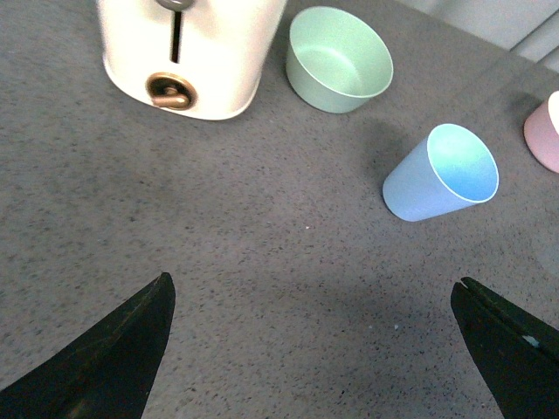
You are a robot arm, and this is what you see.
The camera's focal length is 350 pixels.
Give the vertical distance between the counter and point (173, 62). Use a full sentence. Measured up from the counter, point (173, 62) is at 7.8 cm.
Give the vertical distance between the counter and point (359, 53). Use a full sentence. Relative to the counter, the height of point (359, 53) is 2.1 cm.
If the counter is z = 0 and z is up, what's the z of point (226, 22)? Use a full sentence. Relative to the counter, the height of point (226, 22) is 12.2 cm.
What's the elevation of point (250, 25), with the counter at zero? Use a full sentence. Relative to the counter, the height of point (250, 25) is 12.3 cm.
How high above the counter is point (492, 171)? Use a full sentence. Measured up from the counter, point (492, 171) is at 7.9 cm.
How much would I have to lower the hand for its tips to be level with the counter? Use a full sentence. The tool tip's height over the counter is 18.1 cm.
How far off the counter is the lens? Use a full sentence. The camera is 27.4 cm above the counter.
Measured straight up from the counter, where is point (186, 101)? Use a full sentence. Point (186, 101) is 4.7 cm above the counter.
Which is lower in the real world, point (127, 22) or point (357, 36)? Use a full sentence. Of point (127, 22) and point (357, 36), point (357, 36) is lower.
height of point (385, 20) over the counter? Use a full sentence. Point (385, 20) is 0.0 cm above the counter.
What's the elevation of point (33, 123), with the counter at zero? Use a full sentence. Point (33, 123) is 0.0 cm above the counter.
